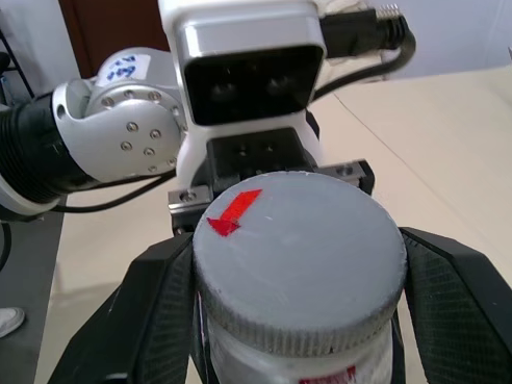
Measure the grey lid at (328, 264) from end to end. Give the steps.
Physical size ≈ 4.6 cm
Edges: (196, 264), (405, 264)
Size in the image = 405 − 196 = 209 px
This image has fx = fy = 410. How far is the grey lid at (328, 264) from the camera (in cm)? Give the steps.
Distance = focal length × physical size / size in the image = 410 × 4.6 / 209 = 9.0 cm
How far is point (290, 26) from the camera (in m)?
0.116
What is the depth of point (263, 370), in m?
0.088
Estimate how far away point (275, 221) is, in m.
0.099
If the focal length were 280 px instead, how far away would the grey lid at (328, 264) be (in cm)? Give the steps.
Distance = focal length × physical size / size in the image = 280 × 4.6 / 209 = 6.2 cm
